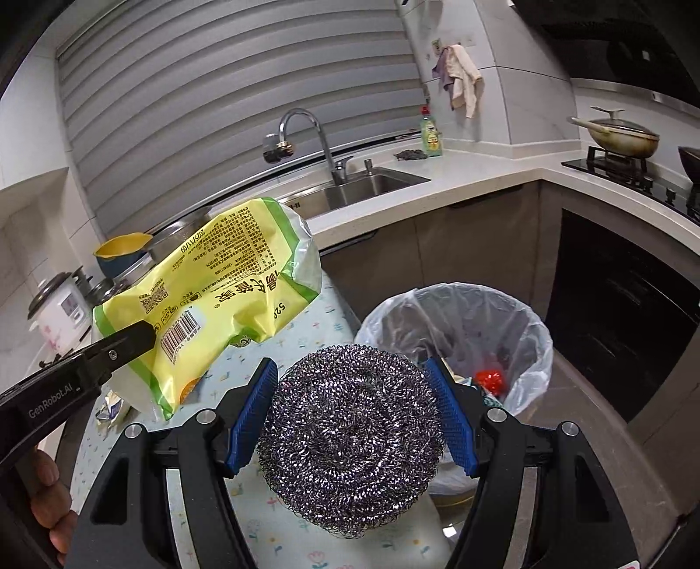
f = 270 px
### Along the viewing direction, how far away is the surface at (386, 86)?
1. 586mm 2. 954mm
2

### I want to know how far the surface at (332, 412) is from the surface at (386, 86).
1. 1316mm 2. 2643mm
1

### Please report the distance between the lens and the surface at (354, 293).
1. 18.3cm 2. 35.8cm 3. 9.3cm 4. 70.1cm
4

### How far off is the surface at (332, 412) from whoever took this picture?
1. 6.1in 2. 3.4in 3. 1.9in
2

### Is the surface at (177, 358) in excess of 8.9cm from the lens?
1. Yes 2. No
1

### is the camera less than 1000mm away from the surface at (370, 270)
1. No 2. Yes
2

